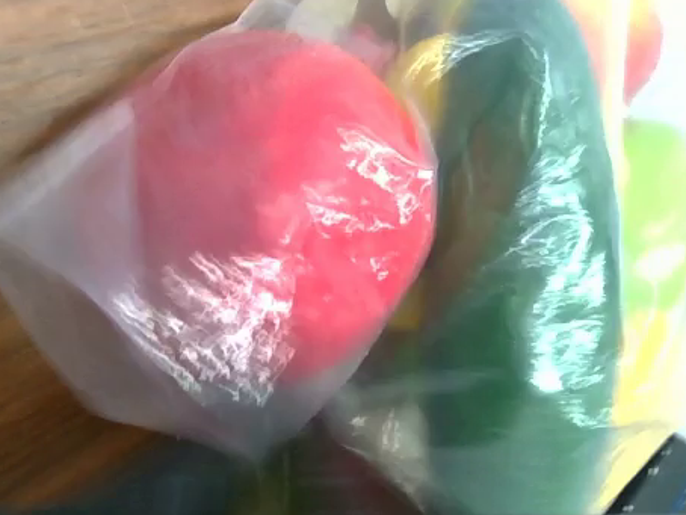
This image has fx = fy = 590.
(1) Point column 12, row 114 and point column 253, row 157: which is further from the camera?
Solution: point column 12, row 114
(2) Camera distance of point column 133, row 14? Measure in mm.
Solution: 147 mm
(3) What distance is point column 195, row 449 from the camera at? Measure in mm.
Solution: 97 mm
(4) depth from camera for point column 470, row 171
Measure in mm.
Solution: 137 mm
